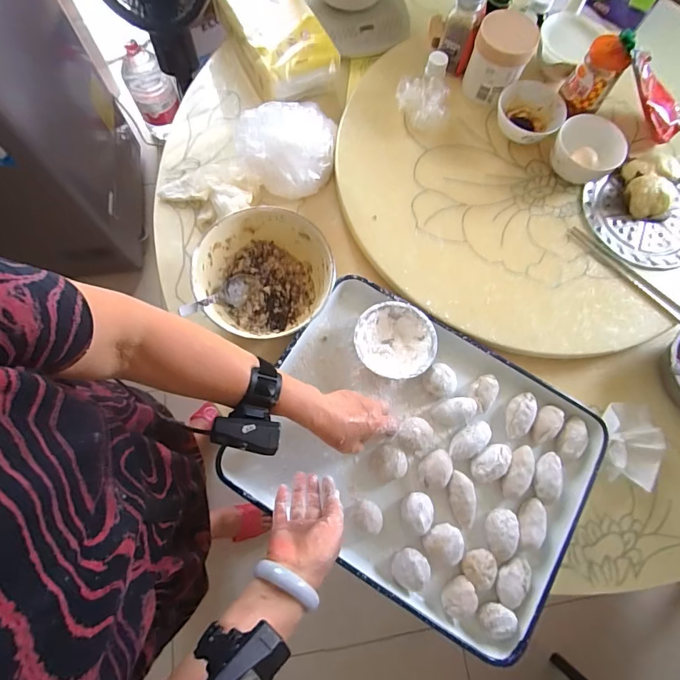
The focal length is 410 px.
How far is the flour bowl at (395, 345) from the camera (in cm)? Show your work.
Opposite edges: (352, 340), (437, 340)
Actual size ≈ 12.9 cm
Size in pixels = 437 − 352 = 85 px
Distance = focal length × actual size ÷ size in pixels = 410 × 12.9 ÷ 85 = 62.2 cm
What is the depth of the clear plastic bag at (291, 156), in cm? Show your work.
Opposite edges: (236, 149), (334, 149)
Actual size ≈ 16.6 cm
Size in pixels = 334 − 236 = 98 px
Distance = focal length × actual size ÷ size in pixels = 410 × 16.6 ÷ 98 = 69.4 cm
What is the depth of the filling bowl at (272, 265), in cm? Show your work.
Opposite edges: (190, 272), (336, 272)
Actual size ≈ 22.2 cm
Size in pixels = 336 − 190 = 146 px
Distance = focal length × actual size ÷ size in pixels = 410 × 22.2 ÷ 146 = 62.3 cm
